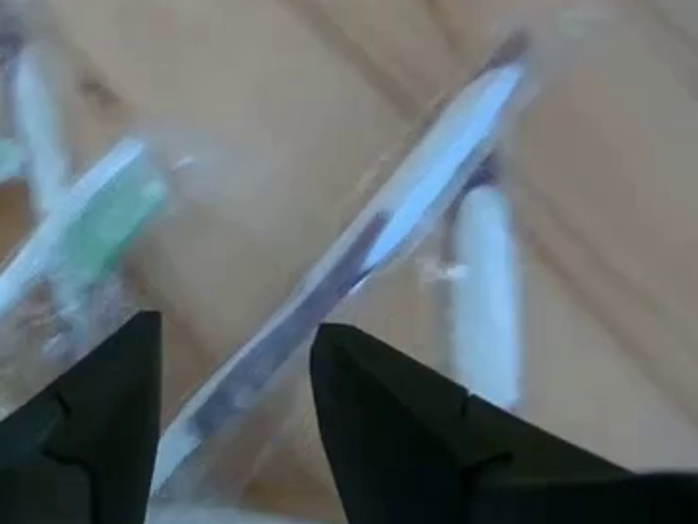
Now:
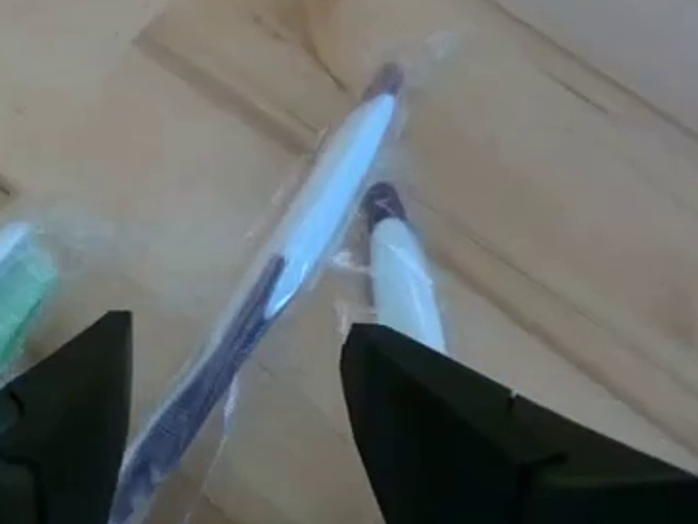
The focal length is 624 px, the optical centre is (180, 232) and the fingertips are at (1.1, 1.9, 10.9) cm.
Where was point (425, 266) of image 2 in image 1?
[508, 235]
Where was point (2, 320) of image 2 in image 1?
[108, 231]
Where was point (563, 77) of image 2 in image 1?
[686, 68]
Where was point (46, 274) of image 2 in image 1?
[154, 194]
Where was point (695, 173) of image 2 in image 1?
out of view
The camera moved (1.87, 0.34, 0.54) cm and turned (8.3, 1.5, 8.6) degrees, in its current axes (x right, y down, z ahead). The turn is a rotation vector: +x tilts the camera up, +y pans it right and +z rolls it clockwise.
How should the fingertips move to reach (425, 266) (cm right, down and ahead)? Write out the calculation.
In image 1: (508, 235)
Lens distortion: small
Without the rotation = (508, 235) rotated by (-8.3, -1.5, -8.6) degrees = (493, 277)
Parallax in x = 493 − 425 = 68 px
Pixels from centre = 493 − 180 = 313 px
Depth = (focal length × move right − pixels from centre × move ahead) ÷ parallax = (624 × 1.87 − 313 × 0.54) ÷ 68 = (1166.88 − 169.02) ÷ 68 = 997.86 ÷ 68 = 14.7 cm
Right of the camera = (x − centre x) × depth ÷ focal length = (425 − 180) × 14.7 ÷ 624 = 5.8 cm
Down from the camera = (y − centre y) × depth ÷ focal length = (266 − 232) × 14.7 ÷ 624 = 0.8 cm
Offset = (right, down, depth) − fingertips = (5.8, 0.8, 14.7) − (1.1, 1.9, 10.9) = (4.7, -1.1, 3.8) cm
Between the fingers? no
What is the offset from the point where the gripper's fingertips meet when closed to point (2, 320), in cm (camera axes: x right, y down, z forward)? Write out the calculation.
In image 1: (108, 231)
Lens distortion: small
Without the rotation = (108, 231) rotated by (-8.3, -1.5, -8.6) degrees = (98, 334)
Parallax in x = 98 − 2 = 96 px
Pixels from centre = 98 − 180 = -82 px
Depth = (focal length × move right − pixels from centre × move ahead) ÷ parallax = (624 × 1.87 − (-82) × 0.54) ÷ 96 = (1166.88 − (-44.28)) ÷ 96 = 1211.16 ÷ 96 = 12.6 cm
Right of the camera = (x − centre x) × depth ÷ focal length = (2 − 180) × 12.6 ÷ 624 = -3.6 cm
Down from the camera = (y − centre y) × depth ÷ focal length = (320 − 232) × 12.6 ÷ 624 = 1.8 cm
Offset = (right, down, depth) − fingertips = (-3.6, 1.8, 12.6) − (1.1, 1.9, 10.9) = (-4.7, -0.1, 1.7) cm
Between the fingers? no
